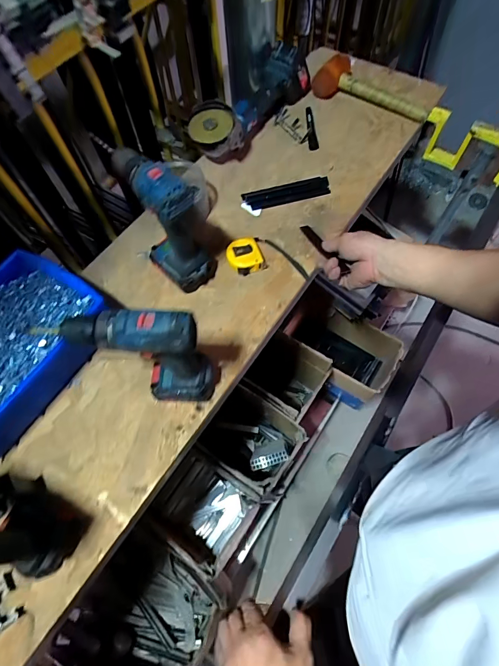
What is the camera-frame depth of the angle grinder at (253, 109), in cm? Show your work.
Edge pixels: (197, 148), (301, 53)
Actual size parallel to the image plane ~ 30.6 cm
Size in pixels = sqrt((301 - 197)**2 + (148 - 53)**2) = 141 px
Focal length ~ 360 px
Depth = focal length * actual size / size in pixels = 360 * 30.6 / 141 = 78.1 cm
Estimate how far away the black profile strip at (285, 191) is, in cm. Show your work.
Edge pixels: (244, 202), (329, 182)
Actual size parallel to the image plane ~ 18.2 cm
Size in pixels = sqrt((329 - 244)**2 + (202 - 182)**2) = 87 px
Depth = focal length * actual size / size in pixels = 360 * 18.2 / 87 = 75.3 cm
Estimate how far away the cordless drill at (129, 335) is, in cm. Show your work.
Edge pixels: (31, 332), (197, 338)
Actual size parallel to the image plane ~ 22.6 cm
Size in pixels = sqrt((197 - 31)**2 + (338 - 332)**2) = 166 px
Depth = focal length * actual size / size in pixels = 360 * 22.6 / 166 = 49.0 cm
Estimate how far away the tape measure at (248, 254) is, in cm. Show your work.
Edge pixels: (238, 238), (251, 273)
Actual size parallel to the image plane ~ 6.9 cm
Size in pixels = sqrt((251 - 238)**2 + (273 - 238)**2) = 37 px
Depth = focal length * actual size / size in pixels = 360 * 6.9 / 37 = 67.1 cm
